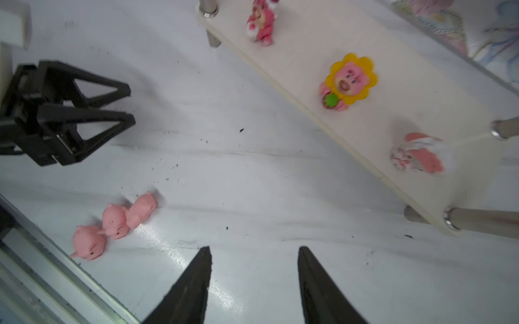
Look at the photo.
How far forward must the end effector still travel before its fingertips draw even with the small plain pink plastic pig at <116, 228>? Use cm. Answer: About 12.6 cm.
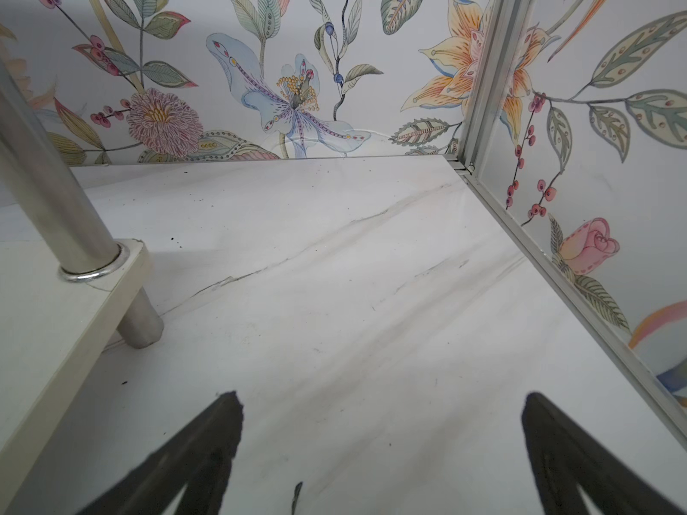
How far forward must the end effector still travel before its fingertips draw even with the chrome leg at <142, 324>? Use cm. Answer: About 8.6 cm.
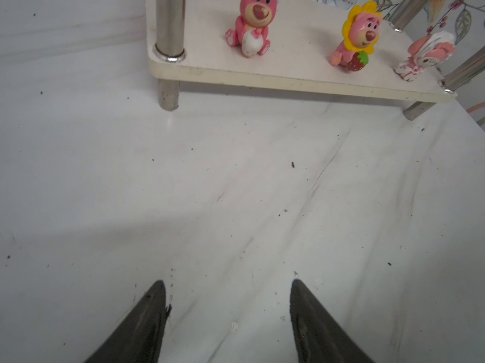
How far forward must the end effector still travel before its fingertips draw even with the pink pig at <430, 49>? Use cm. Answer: About 25.4 cm.
